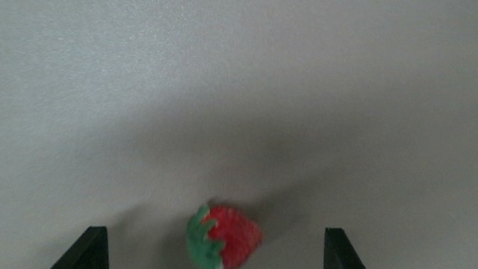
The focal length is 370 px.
how far should the hand go to the side and up or down to be in front of the strawberry
3 mm right, 1 mm down
